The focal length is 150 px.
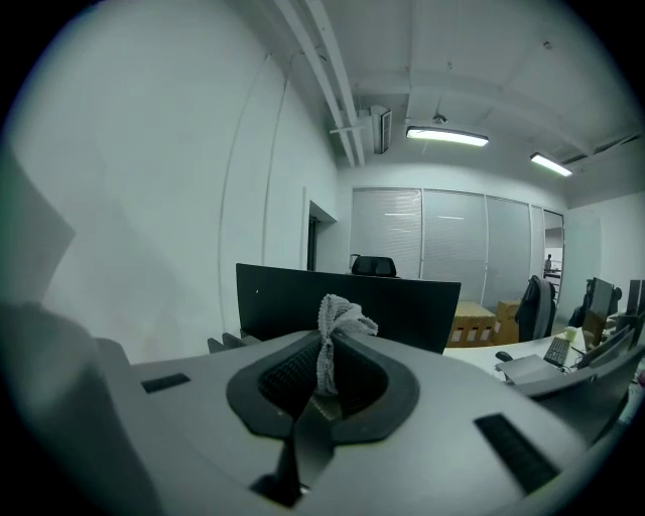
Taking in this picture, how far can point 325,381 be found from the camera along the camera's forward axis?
0.296 ft

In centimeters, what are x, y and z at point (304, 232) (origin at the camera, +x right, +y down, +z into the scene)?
(-19.8, -24.0, 146.5)

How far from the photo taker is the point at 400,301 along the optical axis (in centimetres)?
32.3

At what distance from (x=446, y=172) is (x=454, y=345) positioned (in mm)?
2704

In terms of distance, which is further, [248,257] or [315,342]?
[248,257]

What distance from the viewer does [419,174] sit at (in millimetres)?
2186

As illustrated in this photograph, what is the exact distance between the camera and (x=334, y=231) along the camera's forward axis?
2662 millimetres

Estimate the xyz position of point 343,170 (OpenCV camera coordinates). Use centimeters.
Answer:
(33.0, -158.5, 258.3)

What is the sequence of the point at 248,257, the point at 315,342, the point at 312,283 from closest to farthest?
the point at 315,342 → the point at 312,283 → the point at 248,257

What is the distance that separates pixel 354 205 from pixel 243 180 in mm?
2124

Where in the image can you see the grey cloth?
(339, 320)

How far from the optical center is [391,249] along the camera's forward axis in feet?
7.853

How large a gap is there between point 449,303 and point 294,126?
165.9 centimetres

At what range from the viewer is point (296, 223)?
52.89 inches

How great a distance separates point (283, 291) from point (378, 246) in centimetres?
230.4

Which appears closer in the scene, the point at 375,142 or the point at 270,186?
the point at 270,186

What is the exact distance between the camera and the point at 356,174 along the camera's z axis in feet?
8.268

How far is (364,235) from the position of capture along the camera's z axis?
8.298 feet
